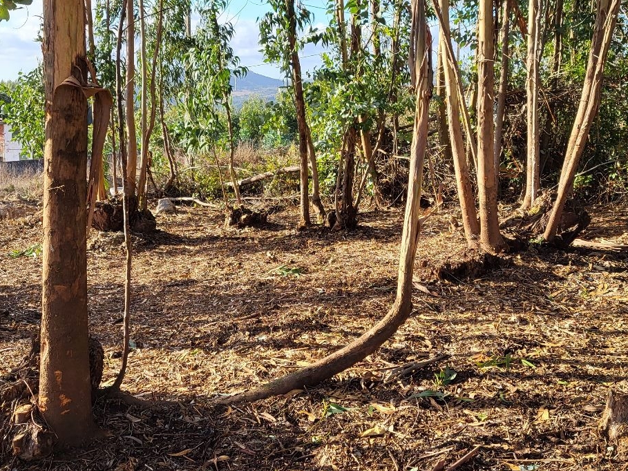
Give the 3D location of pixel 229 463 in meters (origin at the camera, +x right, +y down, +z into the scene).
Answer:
(-0.33, 0.88, 2.50)

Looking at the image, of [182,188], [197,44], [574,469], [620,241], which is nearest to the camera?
[574,469]

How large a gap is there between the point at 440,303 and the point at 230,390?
1.87 m

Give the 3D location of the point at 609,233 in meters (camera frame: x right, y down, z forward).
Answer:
(2.94, -0.03, 6.34)

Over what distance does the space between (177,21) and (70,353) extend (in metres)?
7.36

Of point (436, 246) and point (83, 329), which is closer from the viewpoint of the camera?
point (83, 329)

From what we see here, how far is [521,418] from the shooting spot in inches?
110

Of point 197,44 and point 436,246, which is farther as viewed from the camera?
point 197,44

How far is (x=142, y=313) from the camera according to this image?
4639 mm

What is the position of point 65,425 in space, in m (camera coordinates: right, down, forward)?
(-0.96, 0.73, 2.49)

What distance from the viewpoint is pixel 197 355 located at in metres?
3.67

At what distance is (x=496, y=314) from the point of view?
4185mm

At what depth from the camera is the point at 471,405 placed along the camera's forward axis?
291 cm

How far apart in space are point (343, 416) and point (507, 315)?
1746mm

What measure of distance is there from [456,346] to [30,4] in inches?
107

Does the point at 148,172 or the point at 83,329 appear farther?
the point at 148,172

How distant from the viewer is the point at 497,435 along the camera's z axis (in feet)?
8.69

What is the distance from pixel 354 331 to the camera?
156 inches

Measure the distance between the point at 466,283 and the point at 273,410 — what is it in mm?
2412

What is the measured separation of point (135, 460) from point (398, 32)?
15.8ft

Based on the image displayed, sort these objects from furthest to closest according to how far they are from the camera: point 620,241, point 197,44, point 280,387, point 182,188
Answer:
point 182,188
point 197,44
point 620,241
point 280,387

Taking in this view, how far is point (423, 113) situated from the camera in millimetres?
2815

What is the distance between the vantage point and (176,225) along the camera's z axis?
827 centimetres
